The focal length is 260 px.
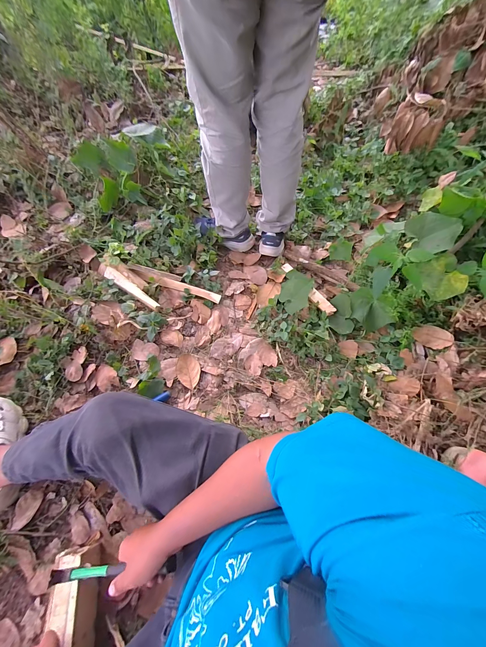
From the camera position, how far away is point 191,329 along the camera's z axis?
0.924 meters

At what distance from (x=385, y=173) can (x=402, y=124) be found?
6.73 inches

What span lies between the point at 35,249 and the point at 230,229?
80.5cm

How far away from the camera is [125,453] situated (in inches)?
17.69

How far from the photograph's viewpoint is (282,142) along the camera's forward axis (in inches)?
30.83

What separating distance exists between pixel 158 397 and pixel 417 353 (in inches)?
31.15

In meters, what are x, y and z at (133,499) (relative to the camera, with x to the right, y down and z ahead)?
(-0.185, 0.299, 0.440)

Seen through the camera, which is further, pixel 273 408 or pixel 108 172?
pixel 108 172

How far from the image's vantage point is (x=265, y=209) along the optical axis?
968 millimetres

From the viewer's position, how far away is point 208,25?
0.543 meters

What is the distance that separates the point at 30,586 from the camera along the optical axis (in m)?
0.590

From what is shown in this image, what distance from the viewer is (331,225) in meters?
1.087

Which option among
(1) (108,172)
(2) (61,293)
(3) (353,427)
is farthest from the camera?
(1) (108,172)

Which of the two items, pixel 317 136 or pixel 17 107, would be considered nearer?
pixel 317 136

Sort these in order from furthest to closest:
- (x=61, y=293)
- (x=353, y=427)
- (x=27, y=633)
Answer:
(x=61, y=293), (x=27, y=633), (x=353, y=427)

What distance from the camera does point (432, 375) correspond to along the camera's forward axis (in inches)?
28.70

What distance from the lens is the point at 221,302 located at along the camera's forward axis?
3.214ft

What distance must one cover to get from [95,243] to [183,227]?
0.368 metres

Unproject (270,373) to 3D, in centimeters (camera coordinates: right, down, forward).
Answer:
(8.7, 15.6, 80.9)

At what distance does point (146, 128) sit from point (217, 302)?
2.968 ft

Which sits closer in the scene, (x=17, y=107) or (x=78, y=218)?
(x=78, y=218)

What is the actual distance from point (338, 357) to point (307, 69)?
0.794m

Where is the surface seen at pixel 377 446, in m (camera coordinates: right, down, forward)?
(0.142, 0.130, 0.275)
